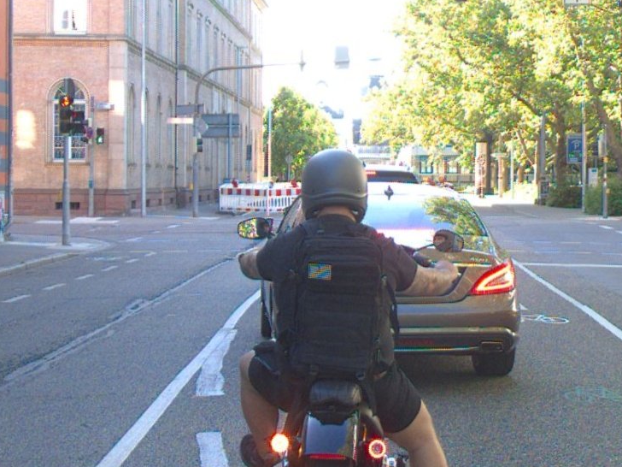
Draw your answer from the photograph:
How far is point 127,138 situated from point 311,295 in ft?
147

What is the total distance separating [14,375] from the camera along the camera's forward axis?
11.2 m

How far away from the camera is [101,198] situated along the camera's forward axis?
48.7 m

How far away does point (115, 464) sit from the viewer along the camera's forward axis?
7.64m

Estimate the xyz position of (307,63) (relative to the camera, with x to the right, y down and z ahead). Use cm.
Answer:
(-13, -610, 5184)

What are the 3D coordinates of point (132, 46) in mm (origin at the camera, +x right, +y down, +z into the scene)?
(-6385, -6383, 49670)

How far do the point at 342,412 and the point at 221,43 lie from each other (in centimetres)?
7110

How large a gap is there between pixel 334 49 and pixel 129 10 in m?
7.62

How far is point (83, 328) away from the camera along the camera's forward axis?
14.6 m

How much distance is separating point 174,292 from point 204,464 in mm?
11188

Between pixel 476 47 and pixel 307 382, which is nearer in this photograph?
pixel 307 382

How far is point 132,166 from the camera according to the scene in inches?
1970

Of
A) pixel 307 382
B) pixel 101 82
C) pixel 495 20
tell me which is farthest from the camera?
pixel 495 20

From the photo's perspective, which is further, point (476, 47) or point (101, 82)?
point (476, 47)

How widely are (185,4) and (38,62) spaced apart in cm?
1337

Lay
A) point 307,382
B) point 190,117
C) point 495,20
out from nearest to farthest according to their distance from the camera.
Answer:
point 307,382
point 190,117
point 495,20

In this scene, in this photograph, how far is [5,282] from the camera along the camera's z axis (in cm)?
2096

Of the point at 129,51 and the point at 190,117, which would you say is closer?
the point at 129,51

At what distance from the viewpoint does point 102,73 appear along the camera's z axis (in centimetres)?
4858

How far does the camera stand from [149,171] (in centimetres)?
5362

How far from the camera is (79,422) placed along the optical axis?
8965mm

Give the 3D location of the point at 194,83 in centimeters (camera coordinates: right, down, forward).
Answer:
(-538, -666, 6427)

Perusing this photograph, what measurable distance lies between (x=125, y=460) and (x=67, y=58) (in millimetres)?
42187
